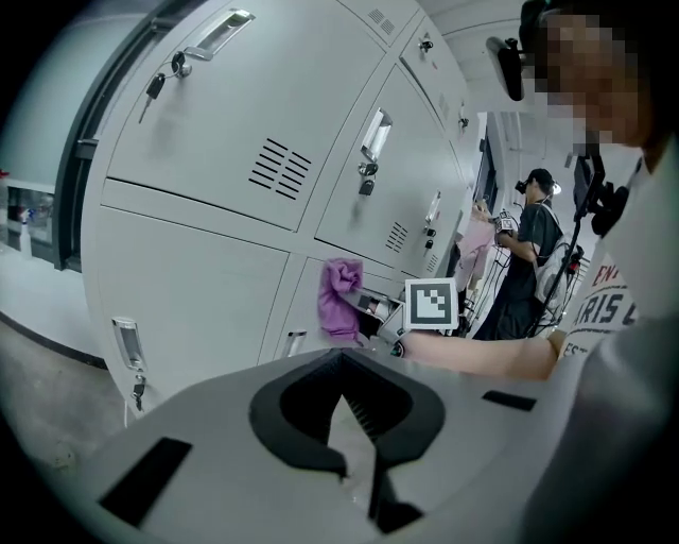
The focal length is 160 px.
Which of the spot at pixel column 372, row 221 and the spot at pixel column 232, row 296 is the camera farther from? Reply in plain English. The spot at pixel column 372, row 221 is further.
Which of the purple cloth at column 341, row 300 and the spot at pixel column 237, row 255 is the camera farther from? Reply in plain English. The purple cloth at column 341, row 300 is further.
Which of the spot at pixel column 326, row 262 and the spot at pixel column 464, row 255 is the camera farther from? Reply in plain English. The spot at pixel column 464, row 255 is further.
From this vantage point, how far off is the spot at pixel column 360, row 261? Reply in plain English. I'd estimate 0.291 m.
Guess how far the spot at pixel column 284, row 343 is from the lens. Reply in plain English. Roughly 0.293 m.
